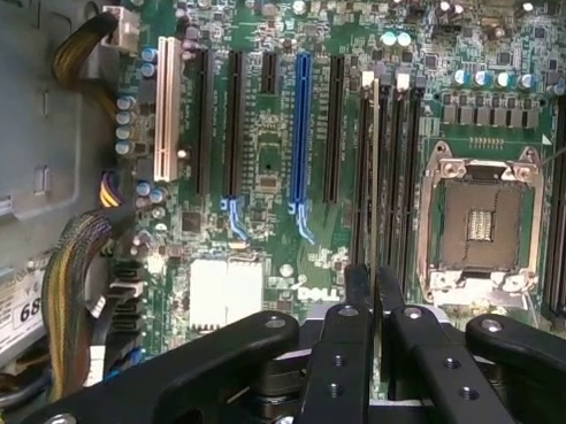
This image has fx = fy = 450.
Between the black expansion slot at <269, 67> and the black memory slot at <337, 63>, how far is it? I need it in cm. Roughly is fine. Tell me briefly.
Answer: Looks like 4 cm.
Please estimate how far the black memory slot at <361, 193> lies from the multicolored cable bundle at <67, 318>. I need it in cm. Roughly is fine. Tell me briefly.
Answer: Approximately 17 cm.
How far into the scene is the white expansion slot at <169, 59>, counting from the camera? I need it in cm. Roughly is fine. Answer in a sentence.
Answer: The white expansion slot at <169, 59> sits about 26 cm away.
